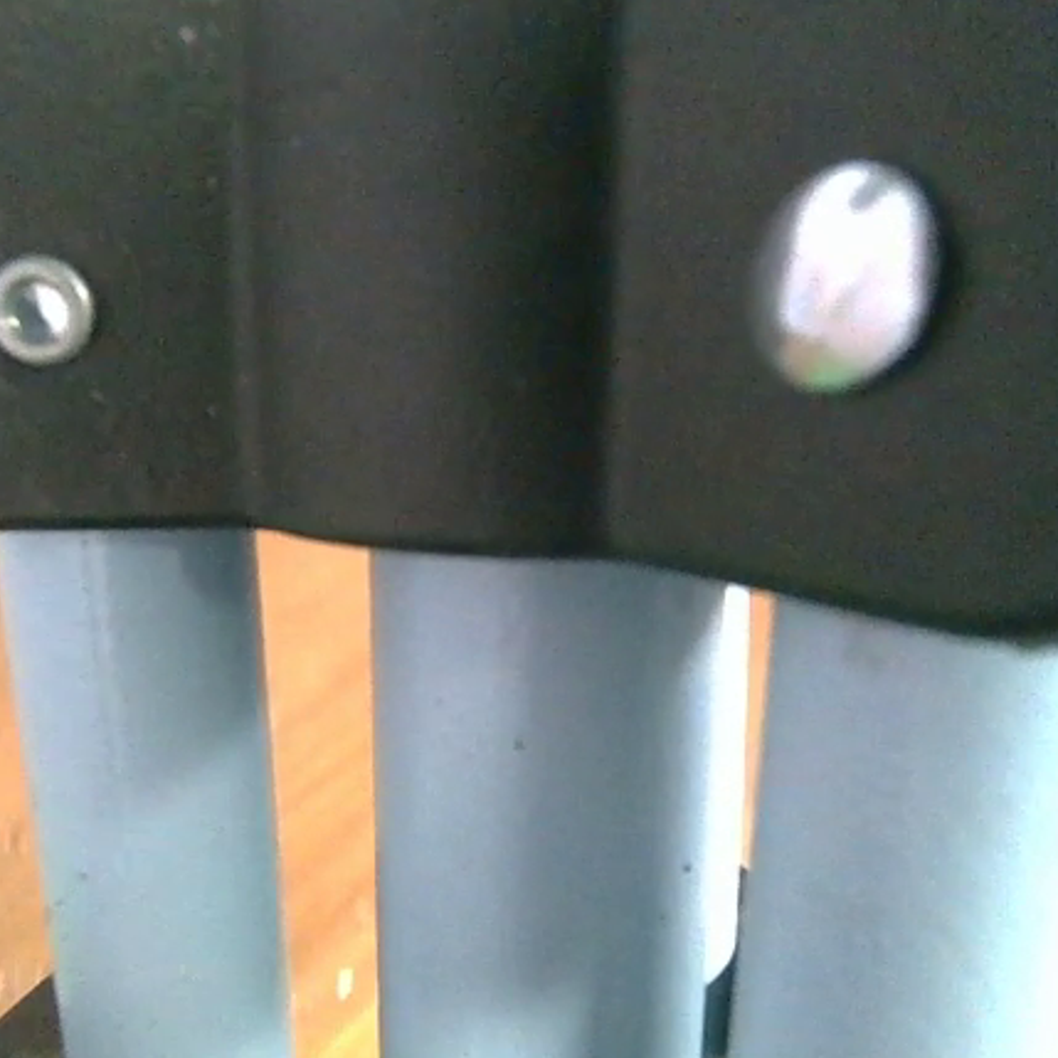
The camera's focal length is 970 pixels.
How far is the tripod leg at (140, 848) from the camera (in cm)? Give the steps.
True span ≈ 1.6 cm
Endpoints: (39, 858), (275, 835)
Span in pixels = sqrt((275 - 39)^2 + (858 - 835)^2) = 237 px
Distance from the camera = focal length * true span / span in pixels = 970 * 1.6 / 237 = 6.5 cm
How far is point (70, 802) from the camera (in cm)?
6.2
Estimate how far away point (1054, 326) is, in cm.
3.9
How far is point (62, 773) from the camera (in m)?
0.062
